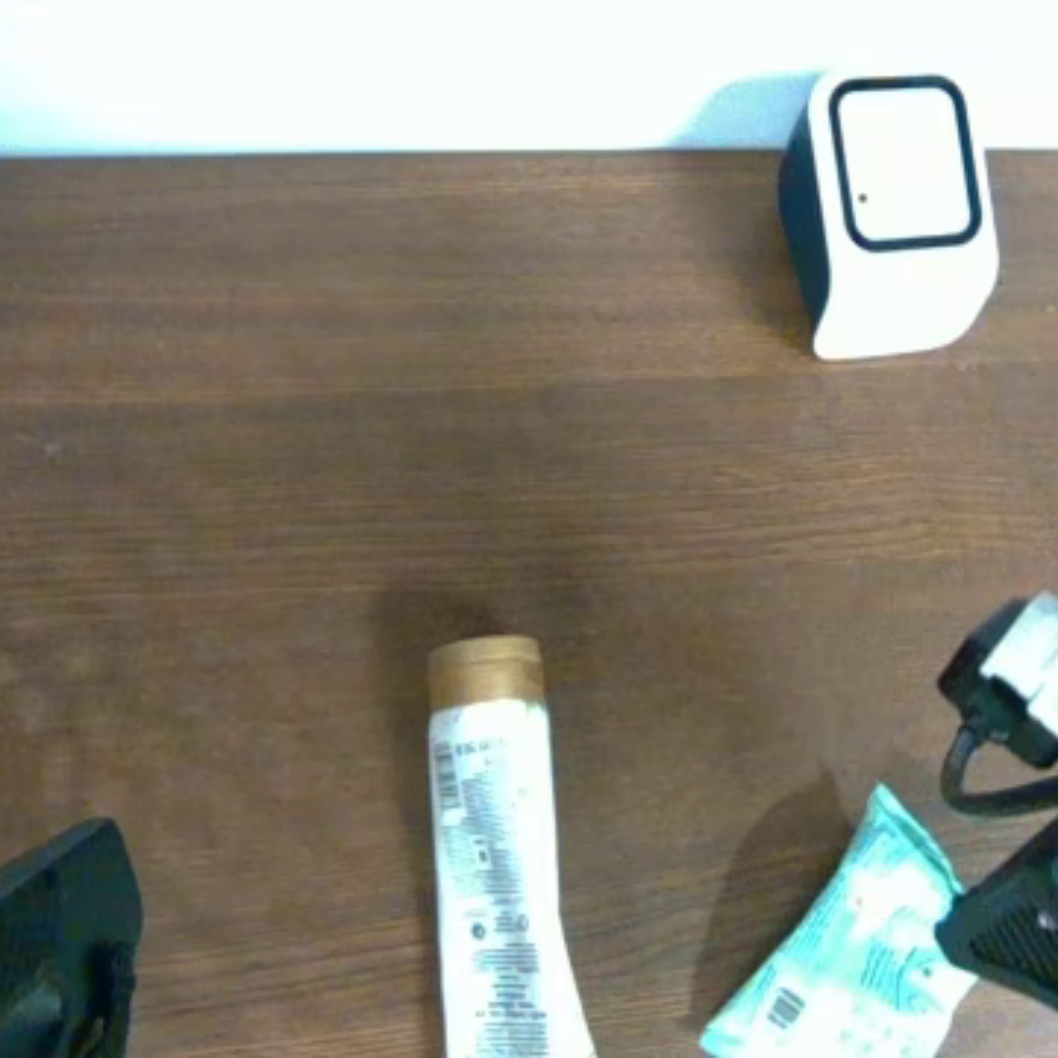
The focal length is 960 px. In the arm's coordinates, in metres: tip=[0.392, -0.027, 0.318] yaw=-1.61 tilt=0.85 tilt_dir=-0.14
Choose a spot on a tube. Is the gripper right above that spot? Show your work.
Tube: at (509, 988)
Where the gripper would land: (525, 902)
Offset right in the picture ≈ -0.005 m
Offset up in the picture ≈ -0.030 m
Picture right, in the arm's axes = (cos(yaw), sin(yaw)) = (cos(-1.61), sin(-1.61)) = (-0.039, -0.999)
Picture up, in the arm's axes = (-sin(yaw), cos(yaw)) = (0.999, -0.039)
Move = offset right × picture right + offset up × picture up = -0.005 × (-0.039, -0.999) + (-0.030) × (0.999, -0.039) = (-0.030, 0.006) m
New position = tip + move = (0.392, -0.027) + (-0.030, 0.006) = (0.362, -0.021) m
Distance to move = √((-0.030)² + 0.006²) = 0.031 m
Lined up (within 0.02 m)? 0.031 ≥ 0.02, so no
